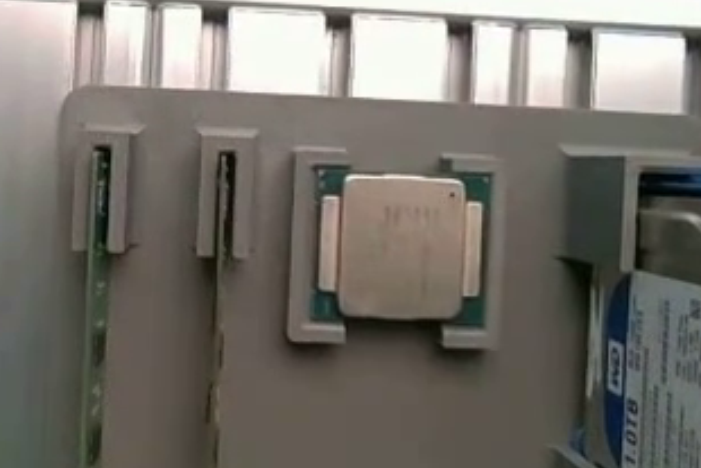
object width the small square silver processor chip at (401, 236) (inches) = 1.5
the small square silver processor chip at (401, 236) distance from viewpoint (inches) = 10.5
